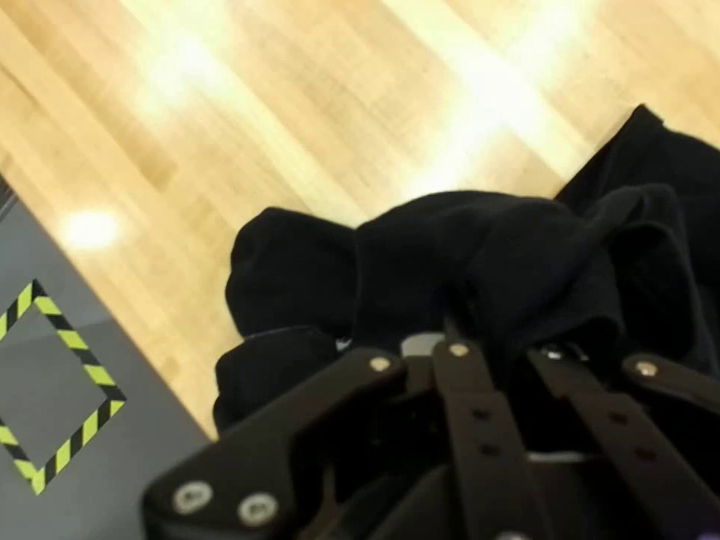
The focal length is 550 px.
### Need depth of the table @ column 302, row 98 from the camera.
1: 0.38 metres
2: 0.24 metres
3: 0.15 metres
1

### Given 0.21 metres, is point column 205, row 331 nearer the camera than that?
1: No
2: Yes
1

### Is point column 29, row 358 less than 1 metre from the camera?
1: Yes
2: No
2

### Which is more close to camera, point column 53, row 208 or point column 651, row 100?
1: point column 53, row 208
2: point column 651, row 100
2

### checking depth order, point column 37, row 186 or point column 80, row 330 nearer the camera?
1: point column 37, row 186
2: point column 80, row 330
1

